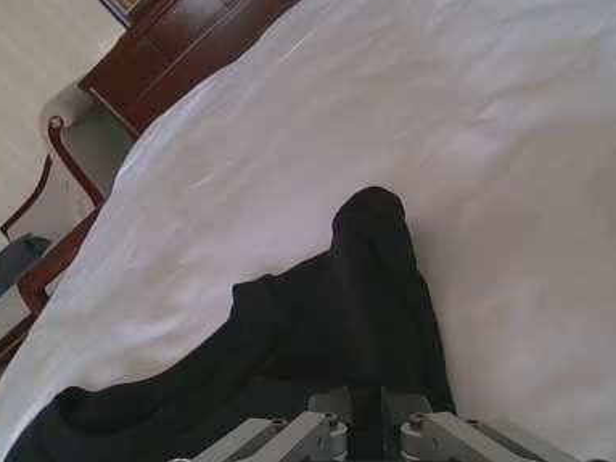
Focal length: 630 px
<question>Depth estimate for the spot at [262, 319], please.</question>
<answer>38.4 centimeters</answer>
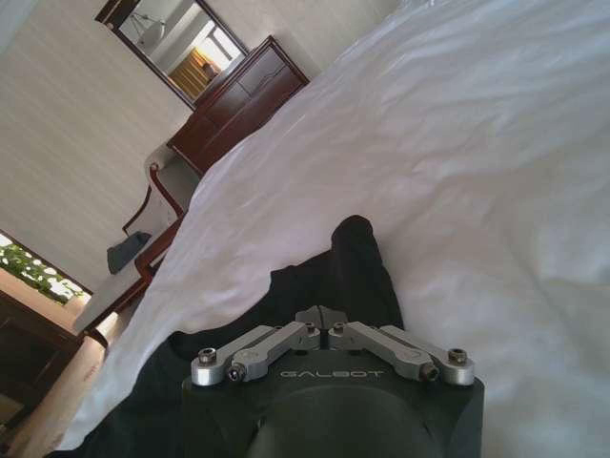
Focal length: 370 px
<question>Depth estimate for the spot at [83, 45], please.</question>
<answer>289.5 centimeters</answer>
